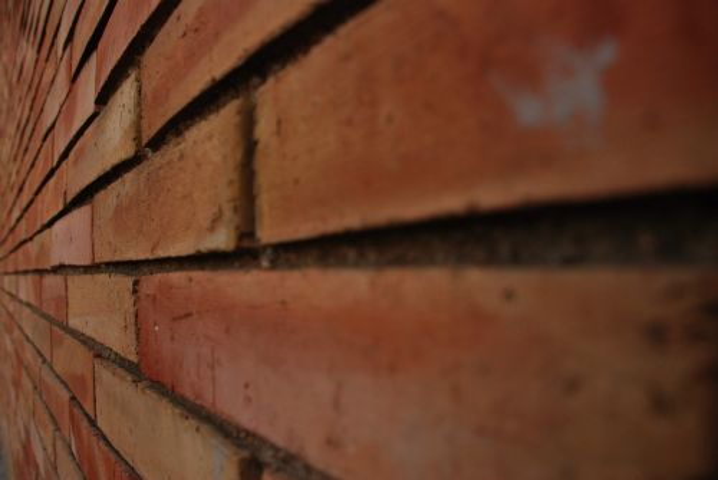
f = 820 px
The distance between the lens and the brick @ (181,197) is 513 millimeters.
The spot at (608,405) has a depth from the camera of 278 millimeters.
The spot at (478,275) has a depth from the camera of 314 millimeters.
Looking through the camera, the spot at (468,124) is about 313 millimeters away.
